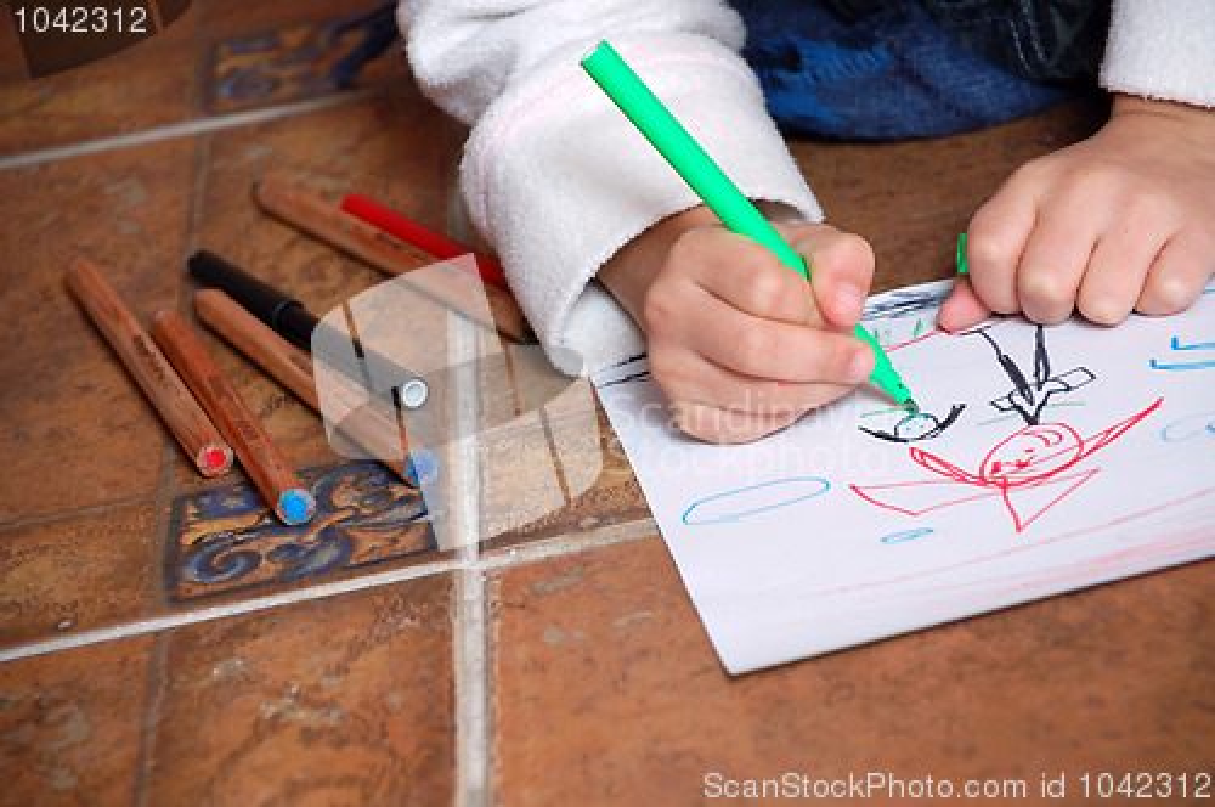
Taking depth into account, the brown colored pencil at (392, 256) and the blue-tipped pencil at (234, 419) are 10 cm apart.
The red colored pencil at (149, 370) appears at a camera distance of 63 cm.
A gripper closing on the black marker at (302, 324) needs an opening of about 1 cm.
